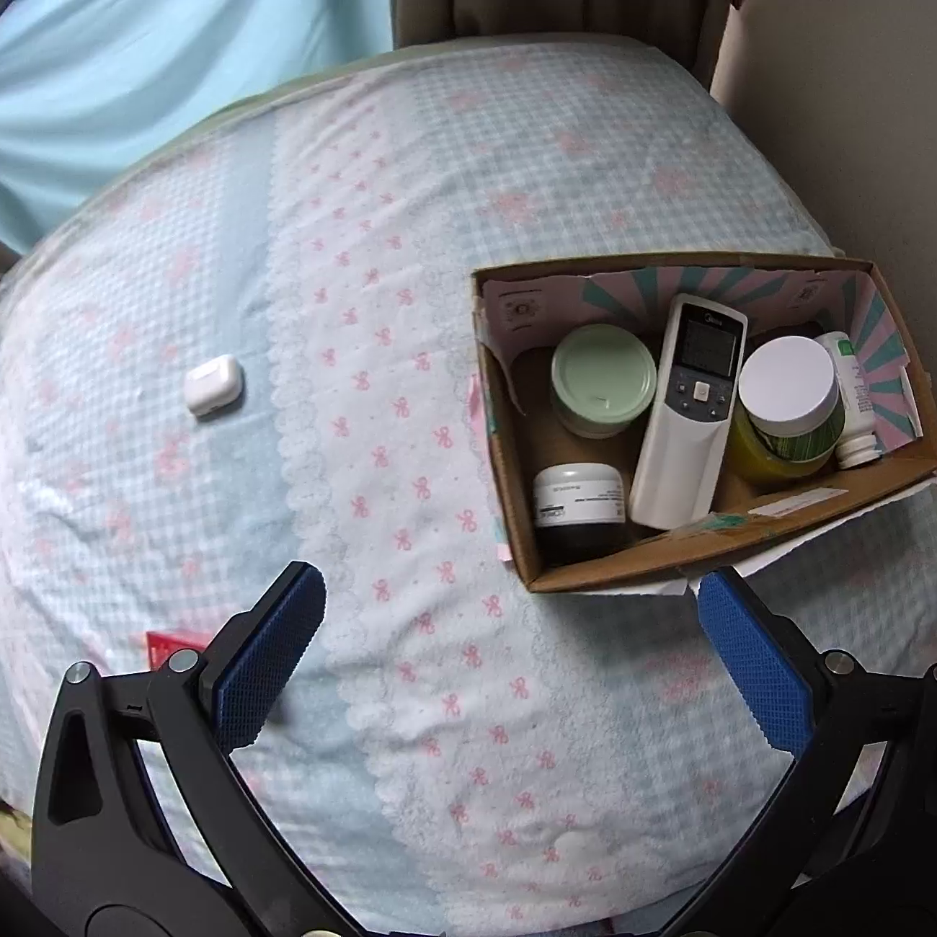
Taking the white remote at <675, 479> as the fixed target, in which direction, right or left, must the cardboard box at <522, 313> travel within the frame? right
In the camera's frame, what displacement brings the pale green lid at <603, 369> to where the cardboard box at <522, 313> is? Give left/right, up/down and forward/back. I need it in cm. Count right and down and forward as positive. (-5.2, -3.5, -0.3)
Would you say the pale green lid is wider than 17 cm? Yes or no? No.
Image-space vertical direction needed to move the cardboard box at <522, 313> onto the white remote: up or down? down
